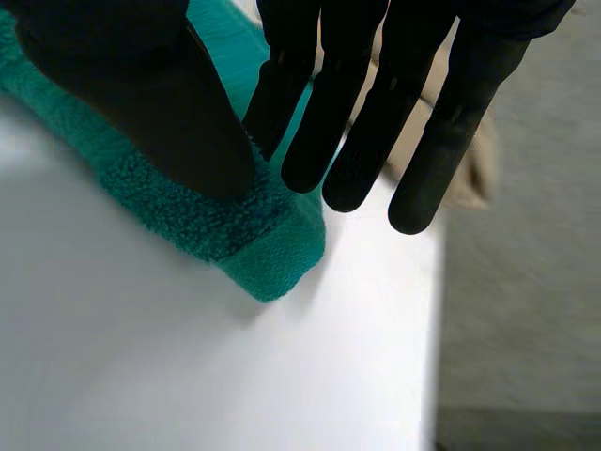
Report the depth value at the spot at 193,372.
a: 15.9 cm
b: 1.9 cm
c: 7.8 cm
d: 3.8 cm
Answer: a
Please tell me the depth of the spot at 191,370 as seen from the camera.
a: 15.8 cm
b: 24.8 cm
Answer: a
how far apart the spot at 464,255 and the spot at 132,355
a: 43.4 cm
b: 80.0 cm
Answer: b
Okay, how far behind the spot at 222,384 does the spot at 464,255 sit?
a: 64.9 cm
b: 135.2 cm
c: 281.6 cm
Answer: a
Are the camera and the spot at 473,216 separated by more than 190 cm?
a: No
b: Yes
Answer: a
Estimate the distance from the camera to the spot at 132,355.
a: 4.6 cm
b: 14.4 cm
c: 8.1 cm
Answer: b
distance camera the spot at 567,251
a: 375.1 cm
b: 73.3 cm
c: 217.7 cm
d: 126.3 cm
Answer: b
